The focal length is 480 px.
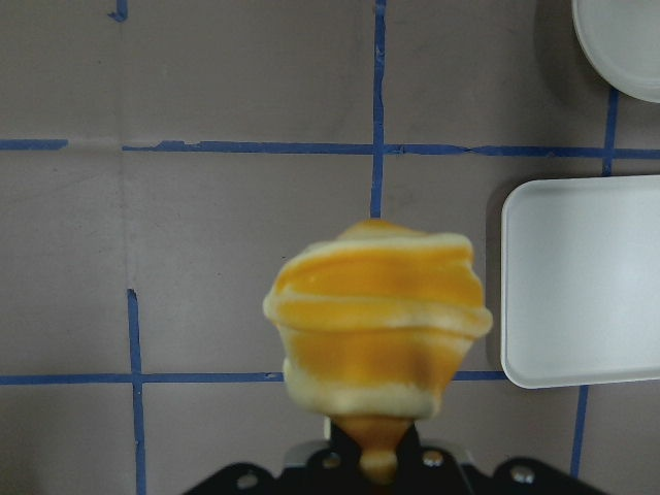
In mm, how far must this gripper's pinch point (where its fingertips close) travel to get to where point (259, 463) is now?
402

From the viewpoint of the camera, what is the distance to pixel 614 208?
0.490 metres

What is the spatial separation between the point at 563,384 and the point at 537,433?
6.5 cm

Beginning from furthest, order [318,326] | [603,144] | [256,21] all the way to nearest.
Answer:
[603,144], [256,21], [318,326]

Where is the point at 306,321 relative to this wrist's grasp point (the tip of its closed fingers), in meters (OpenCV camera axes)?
(-0.019, -0.037, -0.023)

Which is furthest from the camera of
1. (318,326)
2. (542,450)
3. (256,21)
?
(542,450)

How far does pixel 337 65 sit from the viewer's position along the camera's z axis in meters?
0.454

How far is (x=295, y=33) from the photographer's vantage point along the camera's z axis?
1.465ft

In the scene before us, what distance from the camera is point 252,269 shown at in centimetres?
48.0

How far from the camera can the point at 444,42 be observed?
0.456 metres

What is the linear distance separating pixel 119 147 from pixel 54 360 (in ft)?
0.735

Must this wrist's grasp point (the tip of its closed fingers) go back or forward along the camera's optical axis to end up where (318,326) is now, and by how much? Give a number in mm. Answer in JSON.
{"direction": "back", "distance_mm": 24}

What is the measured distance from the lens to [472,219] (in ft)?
1.594

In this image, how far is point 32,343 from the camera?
18.78 inches

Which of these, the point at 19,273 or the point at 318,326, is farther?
the point at 19,273

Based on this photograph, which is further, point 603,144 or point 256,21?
point 603,144

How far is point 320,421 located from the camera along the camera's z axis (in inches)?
19.58

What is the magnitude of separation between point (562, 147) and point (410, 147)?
154 millimetres

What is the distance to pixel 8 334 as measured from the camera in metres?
0.474

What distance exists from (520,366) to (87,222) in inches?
18.30

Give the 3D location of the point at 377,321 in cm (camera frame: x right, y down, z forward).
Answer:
(1.3, 2.0, 13.5)

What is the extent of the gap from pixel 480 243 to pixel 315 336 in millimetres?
388

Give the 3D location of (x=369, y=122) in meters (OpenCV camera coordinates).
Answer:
(0.037, -0.123, 0.464)

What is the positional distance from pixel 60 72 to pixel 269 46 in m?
0.194

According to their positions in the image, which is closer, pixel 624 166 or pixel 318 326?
pixel 318 326

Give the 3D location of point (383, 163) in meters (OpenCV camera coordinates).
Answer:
(0.051, -0.085, 0.472)

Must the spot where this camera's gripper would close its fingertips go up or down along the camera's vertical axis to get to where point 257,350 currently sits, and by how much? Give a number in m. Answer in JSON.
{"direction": "down", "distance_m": 0.046}
